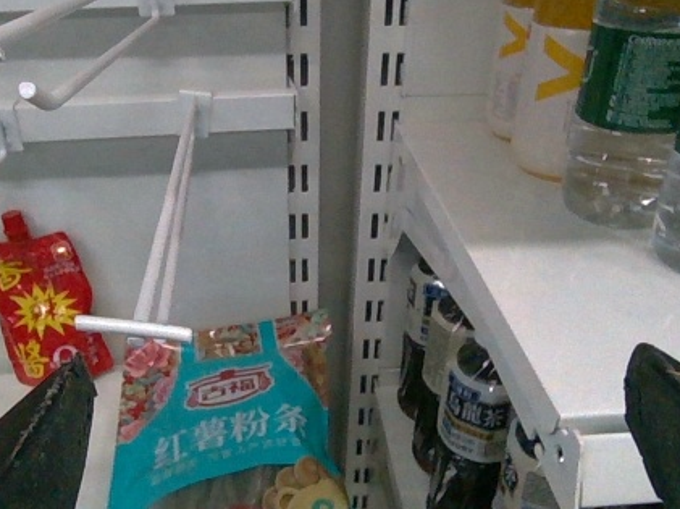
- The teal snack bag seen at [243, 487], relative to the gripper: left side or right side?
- The teal snack bag seen at [243, 487]? left.
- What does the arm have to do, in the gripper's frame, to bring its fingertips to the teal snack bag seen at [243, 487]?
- Move the gripper 4.8cm left, 31.3cm down and 23.3cm forward.
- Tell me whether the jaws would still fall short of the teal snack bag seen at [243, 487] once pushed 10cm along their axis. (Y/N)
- Y
